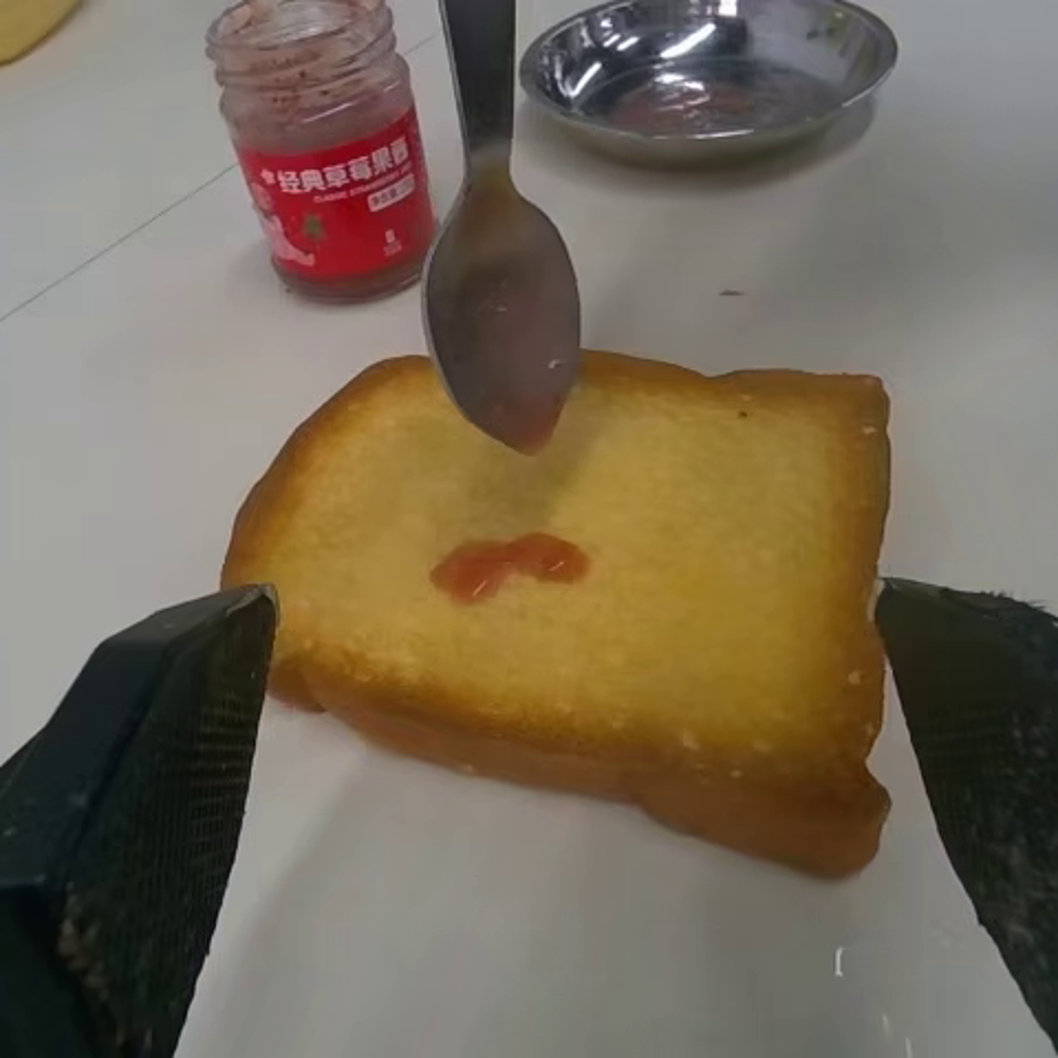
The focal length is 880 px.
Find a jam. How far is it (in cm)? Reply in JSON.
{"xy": [331, 148], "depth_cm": 25.2}
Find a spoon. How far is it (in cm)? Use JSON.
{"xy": [499, 309], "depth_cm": 14.9}
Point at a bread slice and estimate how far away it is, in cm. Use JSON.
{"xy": [616, 598], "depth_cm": 16.6}
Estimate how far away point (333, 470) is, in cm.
20.5
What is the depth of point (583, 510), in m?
0.18
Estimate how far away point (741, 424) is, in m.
0.19
